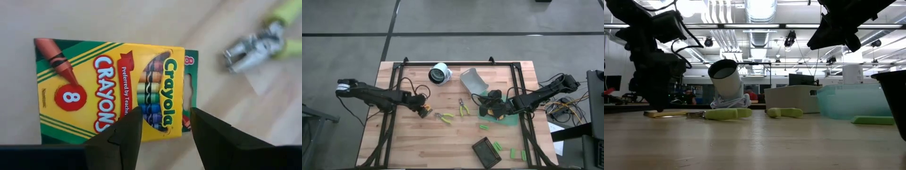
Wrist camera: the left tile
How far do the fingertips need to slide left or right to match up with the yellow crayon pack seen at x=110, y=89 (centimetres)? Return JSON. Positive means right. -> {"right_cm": -3.7}
